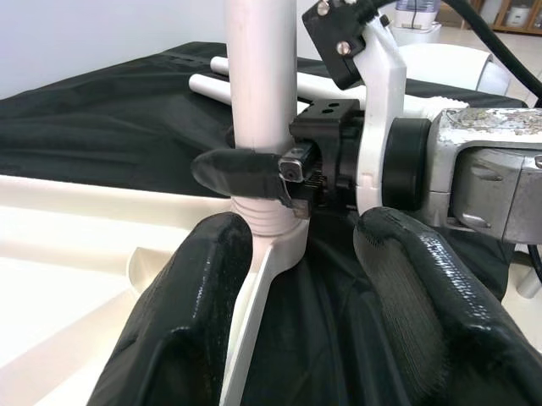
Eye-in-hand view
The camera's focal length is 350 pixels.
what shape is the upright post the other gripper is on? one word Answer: Cylindrical
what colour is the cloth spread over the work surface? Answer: The cloth is black.
I'd like the distance from the camera to the corner socket near (284, 245). A rough figure will do. Answer in a sentence. Answer: The estimated depth of the corner socket near (284, 245) from the camera is 0.20 m.
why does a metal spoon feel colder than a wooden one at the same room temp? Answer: Metal conducts heat away from your hand faster than wood does.
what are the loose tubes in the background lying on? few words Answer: the dark cloth
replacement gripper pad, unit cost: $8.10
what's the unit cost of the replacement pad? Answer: The replacement pad costs $8.10 per unit.
